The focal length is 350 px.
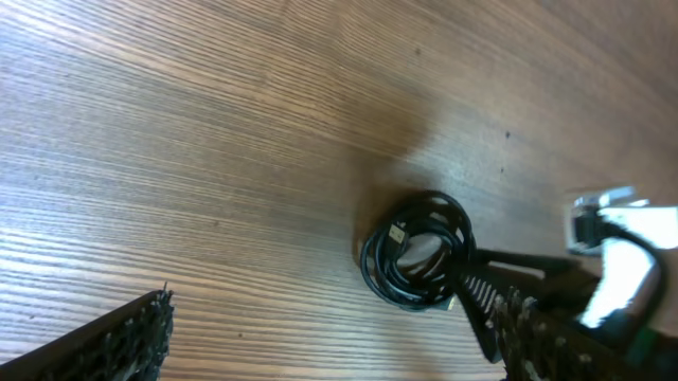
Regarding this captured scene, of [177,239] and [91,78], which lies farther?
[177,239]

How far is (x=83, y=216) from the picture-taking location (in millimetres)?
225

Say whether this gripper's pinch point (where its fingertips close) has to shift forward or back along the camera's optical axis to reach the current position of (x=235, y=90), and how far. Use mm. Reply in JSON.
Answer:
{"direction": "forward", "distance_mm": 132}

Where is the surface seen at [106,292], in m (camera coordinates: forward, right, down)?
(0.247, -0.169, 0.074)

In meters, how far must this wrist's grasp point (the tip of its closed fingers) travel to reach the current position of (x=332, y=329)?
0.252

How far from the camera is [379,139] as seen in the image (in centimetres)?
27.2

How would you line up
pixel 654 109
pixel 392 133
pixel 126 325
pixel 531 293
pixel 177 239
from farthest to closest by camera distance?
pixel 654 109
pixel 392 133
pixel 177 239
pixel 531 293
pixel 126 325

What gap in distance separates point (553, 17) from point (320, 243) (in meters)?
0.272

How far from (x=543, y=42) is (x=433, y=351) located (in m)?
0.330

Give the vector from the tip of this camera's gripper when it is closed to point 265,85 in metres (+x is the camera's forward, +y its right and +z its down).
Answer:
(0.137, -0.049, -0.106)

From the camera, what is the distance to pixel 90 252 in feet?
0.768

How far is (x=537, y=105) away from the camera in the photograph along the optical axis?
0.310m

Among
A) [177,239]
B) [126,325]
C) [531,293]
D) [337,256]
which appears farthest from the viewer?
[337,256]

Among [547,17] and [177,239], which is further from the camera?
[547,17]

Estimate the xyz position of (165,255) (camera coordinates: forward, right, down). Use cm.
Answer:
(25.1, -12.8, 4.7)

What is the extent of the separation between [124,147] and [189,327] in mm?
152

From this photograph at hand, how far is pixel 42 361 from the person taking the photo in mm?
57

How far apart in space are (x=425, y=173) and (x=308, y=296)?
14.9cm

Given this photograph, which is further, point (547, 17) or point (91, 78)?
point (547, 17)

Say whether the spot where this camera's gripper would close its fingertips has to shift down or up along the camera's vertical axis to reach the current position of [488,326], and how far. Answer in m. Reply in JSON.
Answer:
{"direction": "down", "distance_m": 0.062}

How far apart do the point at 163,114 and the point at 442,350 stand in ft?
1.209

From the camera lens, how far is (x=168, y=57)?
20.9cm

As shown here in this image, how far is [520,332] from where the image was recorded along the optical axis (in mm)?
85

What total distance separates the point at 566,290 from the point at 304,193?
18.8 cm

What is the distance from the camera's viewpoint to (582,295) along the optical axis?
208 millimetres

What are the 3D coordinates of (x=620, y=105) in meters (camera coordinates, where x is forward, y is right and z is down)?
(0.343, 0.283, -0.087)

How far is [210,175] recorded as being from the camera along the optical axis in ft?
0.791
